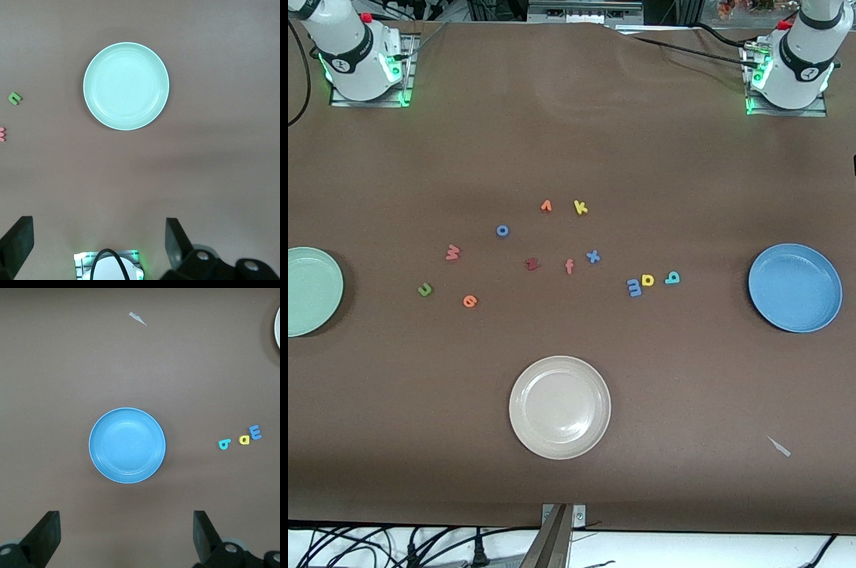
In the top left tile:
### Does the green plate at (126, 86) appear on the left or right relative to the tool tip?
right

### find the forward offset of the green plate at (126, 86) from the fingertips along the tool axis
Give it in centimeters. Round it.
~39 cm

